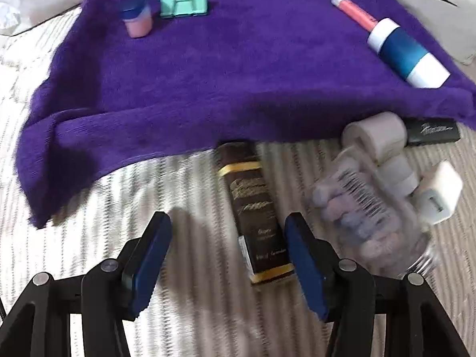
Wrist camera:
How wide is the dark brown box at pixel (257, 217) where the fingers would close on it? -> approx. 21 millimeters
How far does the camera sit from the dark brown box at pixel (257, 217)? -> approx. 113 millimeters
